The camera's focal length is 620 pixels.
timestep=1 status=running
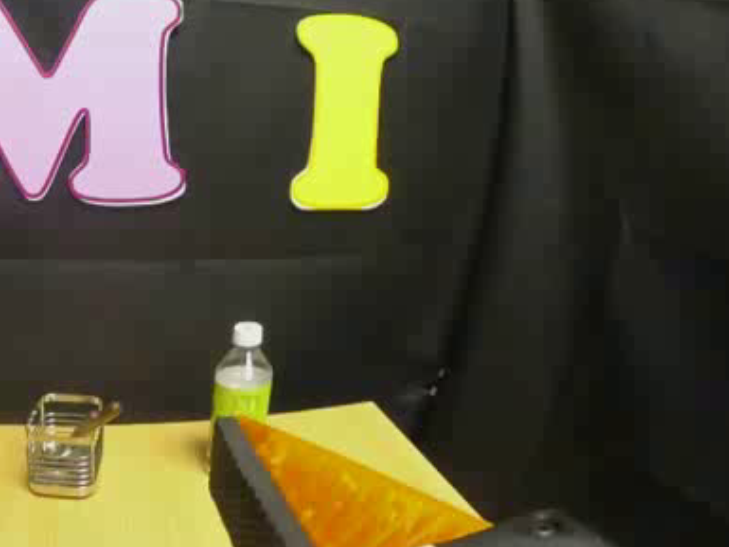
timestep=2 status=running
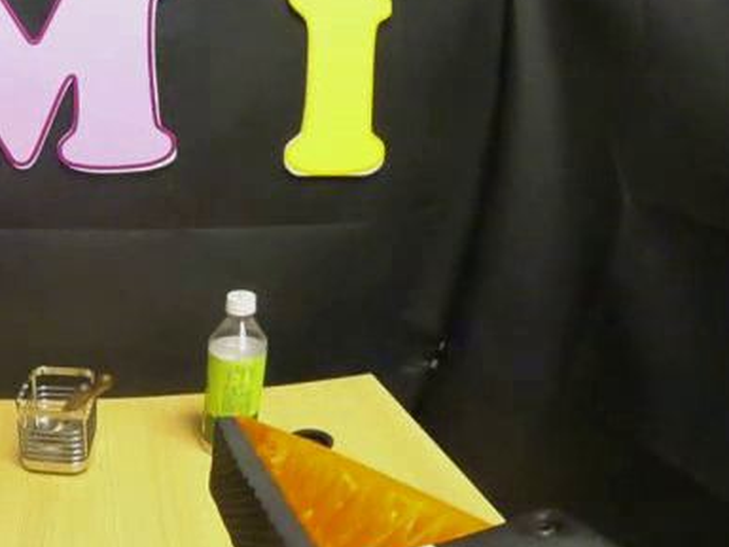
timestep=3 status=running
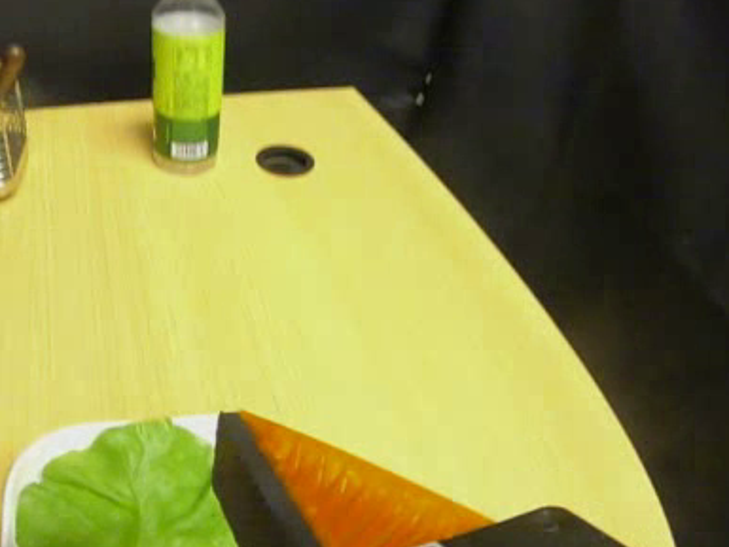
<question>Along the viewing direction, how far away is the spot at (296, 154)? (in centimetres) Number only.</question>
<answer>62</answer>
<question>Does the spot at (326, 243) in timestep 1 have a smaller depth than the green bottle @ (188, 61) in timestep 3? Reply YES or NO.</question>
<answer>NO</answer>
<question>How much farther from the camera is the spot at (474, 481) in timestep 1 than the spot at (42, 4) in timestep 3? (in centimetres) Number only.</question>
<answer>56</answer>
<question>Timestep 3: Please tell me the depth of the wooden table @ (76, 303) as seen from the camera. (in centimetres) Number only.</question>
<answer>39</answer>
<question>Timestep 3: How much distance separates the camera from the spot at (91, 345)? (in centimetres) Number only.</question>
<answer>37</answer>
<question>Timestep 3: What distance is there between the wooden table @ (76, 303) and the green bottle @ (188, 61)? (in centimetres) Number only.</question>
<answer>24</answer>
